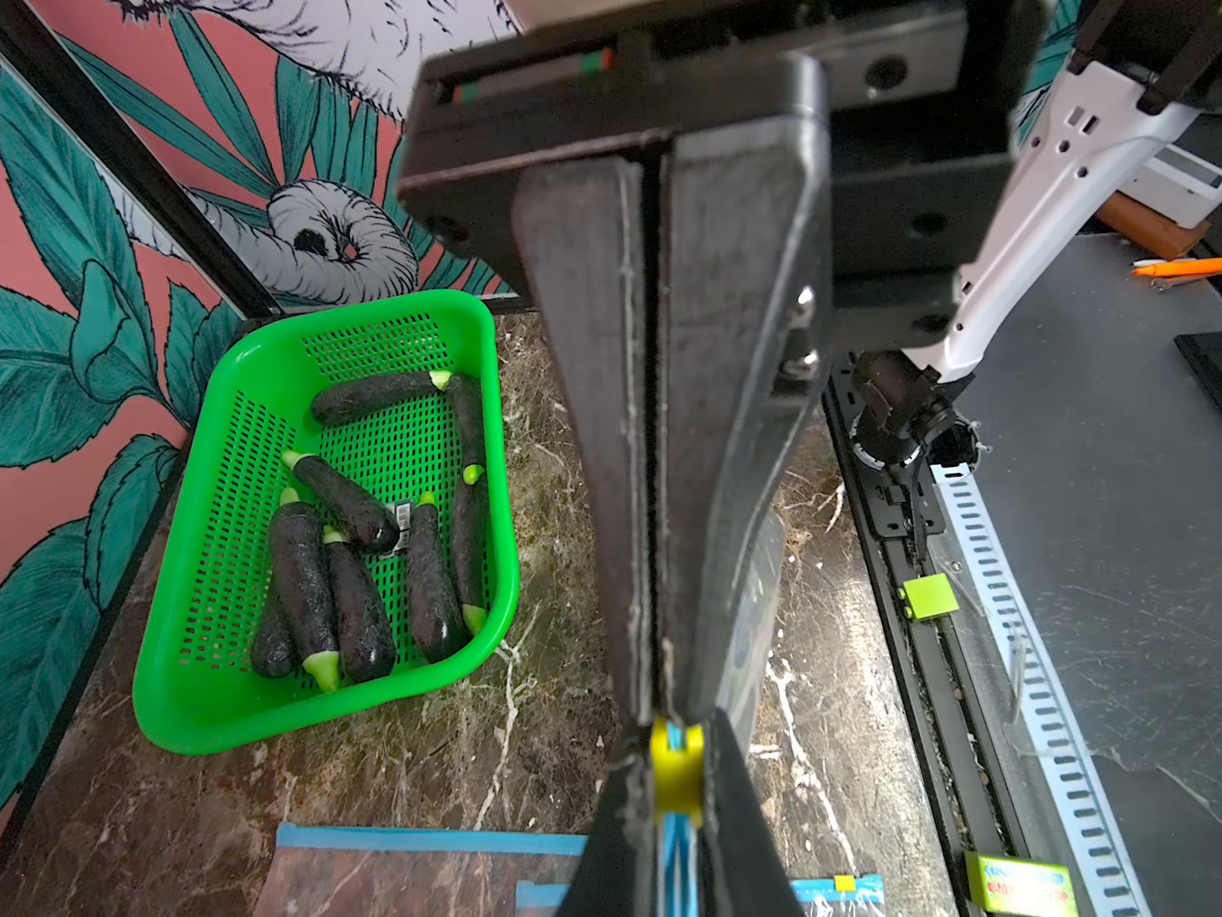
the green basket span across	0.269 m
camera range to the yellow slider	0.079 m
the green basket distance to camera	0.376 m
